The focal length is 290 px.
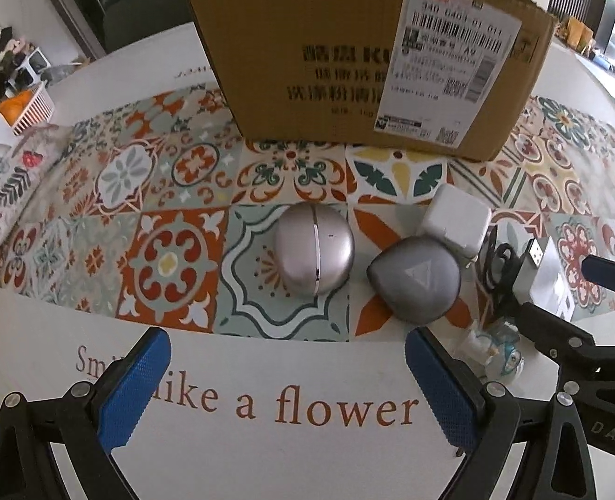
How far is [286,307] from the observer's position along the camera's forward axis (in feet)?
0.627

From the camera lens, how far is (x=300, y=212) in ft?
0.607

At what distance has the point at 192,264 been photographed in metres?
0.210

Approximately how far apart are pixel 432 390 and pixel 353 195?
16.3 centimetres

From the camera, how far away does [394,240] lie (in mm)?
202

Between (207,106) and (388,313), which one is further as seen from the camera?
(207,106)

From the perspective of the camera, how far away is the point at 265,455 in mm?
152

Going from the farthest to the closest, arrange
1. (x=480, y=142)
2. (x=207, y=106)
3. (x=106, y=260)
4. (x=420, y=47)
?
(x=207, y=106) → (x=106, y=260) → (x=480, y=142) → (x=420, y=47)

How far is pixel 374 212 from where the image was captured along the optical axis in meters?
0.213

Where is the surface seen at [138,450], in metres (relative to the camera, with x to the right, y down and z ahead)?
(-0.129, 0.159, 0.154)

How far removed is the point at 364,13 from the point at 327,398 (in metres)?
0.230

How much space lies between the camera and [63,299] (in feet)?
0.688

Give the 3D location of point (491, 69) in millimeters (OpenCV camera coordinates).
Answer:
(122, -116, 129)

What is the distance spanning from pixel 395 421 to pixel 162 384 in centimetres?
16.5

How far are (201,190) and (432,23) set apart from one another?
0.723 ft

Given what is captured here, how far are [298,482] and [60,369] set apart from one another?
24.0 cm

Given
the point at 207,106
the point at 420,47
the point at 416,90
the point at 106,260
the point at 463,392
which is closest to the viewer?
the point at 463,392

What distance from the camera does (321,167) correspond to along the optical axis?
0.233 m

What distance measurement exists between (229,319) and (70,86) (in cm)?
73.5

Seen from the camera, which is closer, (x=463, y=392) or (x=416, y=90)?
(x=463, y=392)

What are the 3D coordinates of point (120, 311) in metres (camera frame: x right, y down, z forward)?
(-0.157, 0.052, 0.200)

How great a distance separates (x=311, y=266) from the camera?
0.172 m

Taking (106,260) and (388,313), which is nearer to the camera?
(388,313)
